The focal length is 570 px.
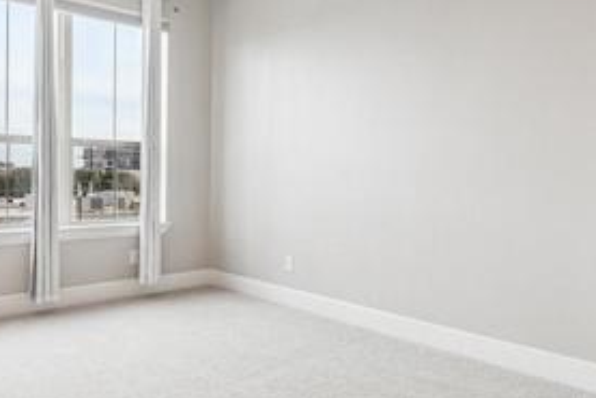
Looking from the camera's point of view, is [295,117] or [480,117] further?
[295,117]

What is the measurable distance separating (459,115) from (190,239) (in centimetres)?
283

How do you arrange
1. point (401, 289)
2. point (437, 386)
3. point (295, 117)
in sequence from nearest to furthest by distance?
1. point (437, 386)
2. point (401, 289)
3. point (295, 117)

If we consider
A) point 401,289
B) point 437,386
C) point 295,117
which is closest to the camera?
point 437,386

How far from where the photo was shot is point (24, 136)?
4.29 meters

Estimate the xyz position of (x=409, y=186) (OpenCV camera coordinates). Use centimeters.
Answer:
(74, -9, 382)

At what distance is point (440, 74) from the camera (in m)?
3.63

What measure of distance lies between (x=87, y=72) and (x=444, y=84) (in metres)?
2.90

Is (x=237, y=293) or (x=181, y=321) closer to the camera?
(x=181, y=321)

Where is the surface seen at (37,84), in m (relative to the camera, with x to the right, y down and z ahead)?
(-1.95, -0.86, 4.12)

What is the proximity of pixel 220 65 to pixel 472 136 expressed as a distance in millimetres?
2680

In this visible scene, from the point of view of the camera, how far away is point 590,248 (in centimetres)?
302

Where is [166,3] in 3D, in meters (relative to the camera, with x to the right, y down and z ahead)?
(-1.19, -1.76, 4.97)

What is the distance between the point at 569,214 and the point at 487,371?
99cm

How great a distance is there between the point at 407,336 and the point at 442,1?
2196 millimetres

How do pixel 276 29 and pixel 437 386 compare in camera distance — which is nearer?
pixel 437 386

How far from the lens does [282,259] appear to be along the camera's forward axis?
4.74 meters

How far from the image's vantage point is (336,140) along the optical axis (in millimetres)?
4291

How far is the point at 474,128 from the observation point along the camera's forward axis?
3.47m

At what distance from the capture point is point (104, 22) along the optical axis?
468cm

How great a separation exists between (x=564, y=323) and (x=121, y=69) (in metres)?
3.88

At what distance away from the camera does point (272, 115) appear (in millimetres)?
4802

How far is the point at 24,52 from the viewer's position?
4.25m
